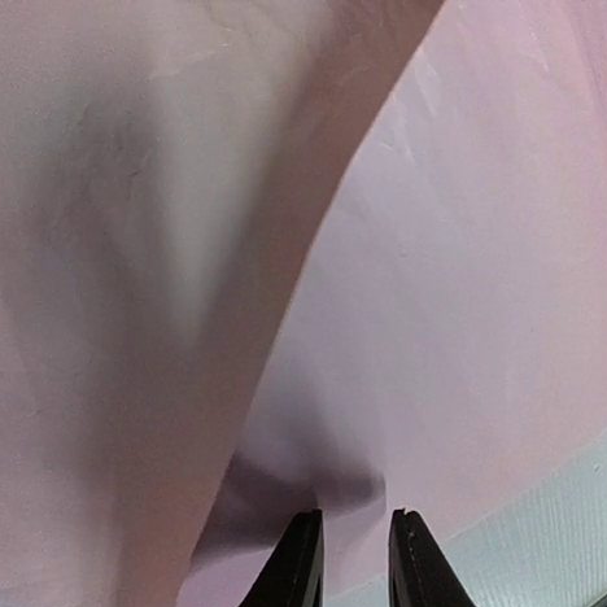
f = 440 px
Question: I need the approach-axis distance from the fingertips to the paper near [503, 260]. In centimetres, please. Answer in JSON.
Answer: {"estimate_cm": 8.4}

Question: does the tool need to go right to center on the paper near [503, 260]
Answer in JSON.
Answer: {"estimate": true}

